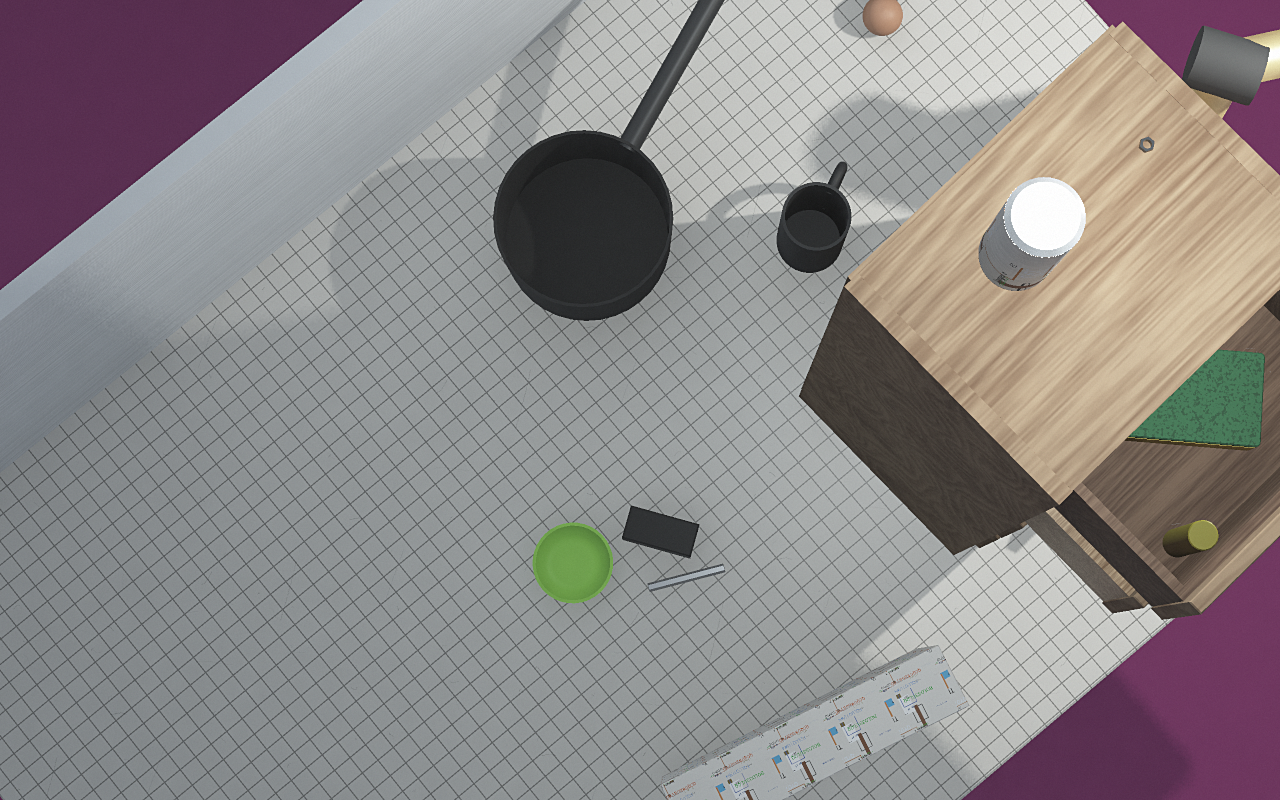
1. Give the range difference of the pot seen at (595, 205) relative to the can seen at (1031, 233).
~0.75 m.
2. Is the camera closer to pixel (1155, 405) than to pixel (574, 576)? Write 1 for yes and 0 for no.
1
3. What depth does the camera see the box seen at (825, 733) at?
~1.95 m.
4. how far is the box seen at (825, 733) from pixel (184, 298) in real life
~0.73 m.
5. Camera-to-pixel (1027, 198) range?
~1.46 m.
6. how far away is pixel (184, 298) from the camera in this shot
~2.13 m.
